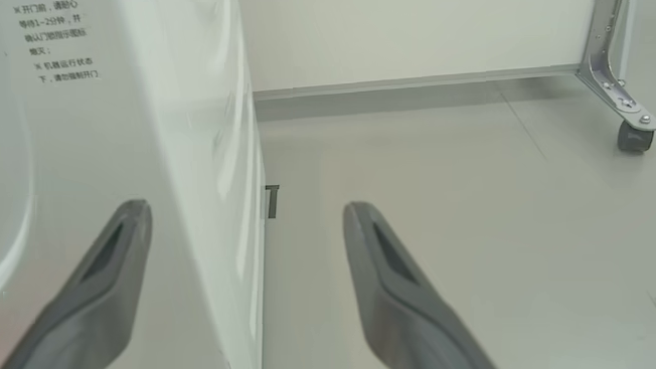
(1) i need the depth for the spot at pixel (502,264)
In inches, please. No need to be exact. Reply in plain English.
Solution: From the viewpoint of this photo, the spot at pixel (502,264) is 28 inches away.
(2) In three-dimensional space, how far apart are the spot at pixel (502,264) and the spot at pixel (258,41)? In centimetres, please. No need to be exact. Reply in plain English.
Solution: The spot at pixel (258,41) lies at a distance from the spot at pixel (502,264) of about 55 centimetres.
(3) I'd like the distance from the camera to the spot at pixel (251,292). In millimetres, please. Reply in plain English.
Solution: In this image, the depth of the spot at pixel (251,292) is roughly 535 millimetres.
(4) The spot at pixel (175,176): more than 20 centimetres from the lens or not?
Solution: Yes.
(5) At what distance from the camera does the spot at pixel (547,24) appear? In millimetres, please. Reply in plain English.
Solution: The camera is separated from the spot at pixel (547,24) by 951 millimetres.
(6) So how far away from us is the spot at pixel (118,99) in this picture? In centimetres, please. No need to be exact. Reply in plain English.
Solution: The spot at pixel (118,99) has a depth from the camera of 23 centimetres.
